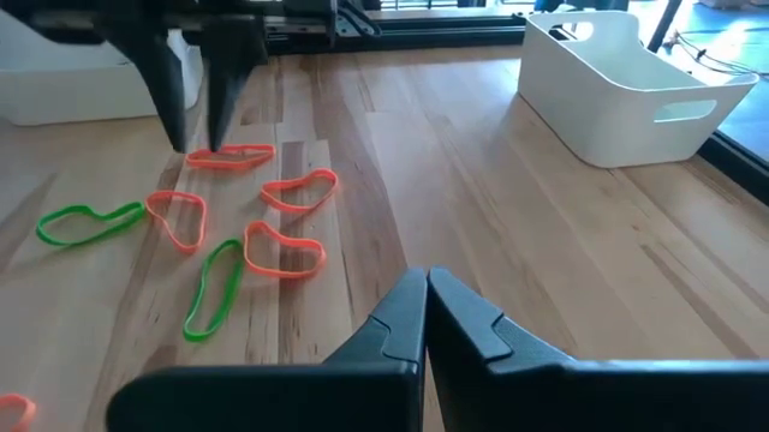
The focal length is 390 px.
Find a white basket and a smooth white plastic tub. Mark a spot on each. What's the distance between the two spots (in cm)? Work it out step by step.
White basket: at (631, 112), depth: about 31.7 cm
Smooth white plastic tub: at (67, 83), depth: about 36.2 cm
Difference across the image: about 50.3 cm
Depth difference = 36.2 - 31.7 = 4.5 cm
Total distance = sqrt(difference across the image^2 + depth difference^2) = sqrt(50.3^2 + 4.5^2) = 50.5 cm
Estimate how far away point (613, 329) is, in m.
0.241
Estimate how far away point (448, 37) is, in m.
0.568
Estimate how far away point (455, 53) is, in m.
0.561
